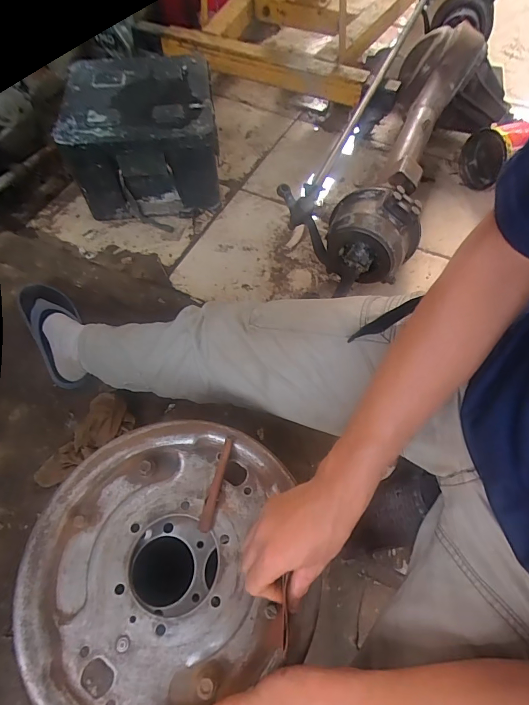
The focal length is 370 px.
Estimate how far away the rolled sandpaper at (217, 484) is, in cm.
42.1
